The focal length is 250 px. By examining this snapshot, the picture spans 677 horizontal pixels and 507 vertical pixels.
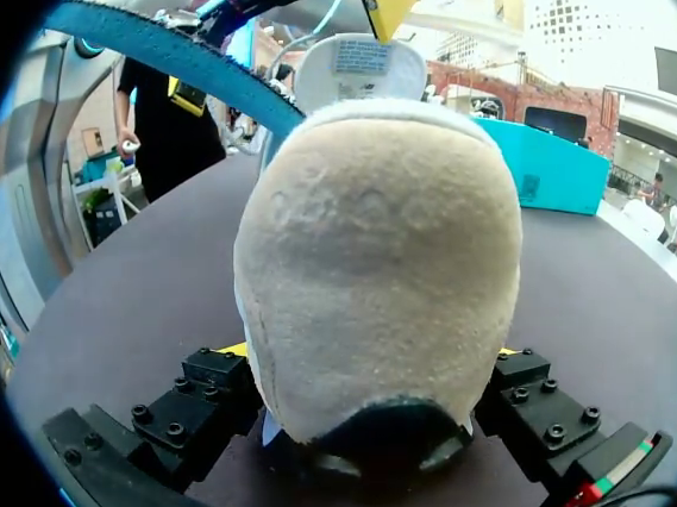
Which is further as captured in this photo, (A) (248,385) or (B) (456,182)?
(A) (248,385)

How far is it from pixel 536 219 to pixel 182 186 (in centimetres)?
67.8

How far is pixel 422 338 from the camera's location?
0.157 feet

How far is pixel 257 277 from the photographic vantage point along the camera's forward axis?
5.7 cm

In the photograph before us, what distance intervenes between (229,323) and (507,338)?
18.7cm

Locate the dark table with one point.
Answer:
(125, 299)

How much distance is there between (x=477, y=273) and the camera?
4.8 cm

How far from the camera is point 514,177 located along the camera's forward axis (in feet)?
1.059

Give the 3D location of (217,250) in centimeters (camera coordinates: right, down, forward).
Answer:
(-12.3, -0.2, 23.3)

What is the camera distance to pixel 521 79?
3.552 m

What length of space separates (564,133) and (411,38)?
476.9 cm

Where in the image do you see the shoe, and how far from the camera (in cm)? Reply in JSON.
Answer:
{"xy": [380, 251], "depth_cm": 4.7}

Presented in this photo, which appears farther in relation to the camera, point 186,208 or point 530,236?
point 186,208

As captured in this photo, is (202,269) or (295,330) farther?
(202,269)

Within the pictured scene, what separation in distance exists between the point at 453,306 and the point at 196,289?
19.5 cm

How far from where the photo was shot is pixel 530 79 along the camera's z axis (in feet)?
11.162

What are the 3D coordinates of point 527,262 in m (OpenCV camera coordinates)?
(0.193, 0.011, 0.204)

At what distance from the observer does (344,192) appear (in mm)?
47

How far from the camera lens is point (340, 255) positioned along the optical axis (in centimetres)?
4.9
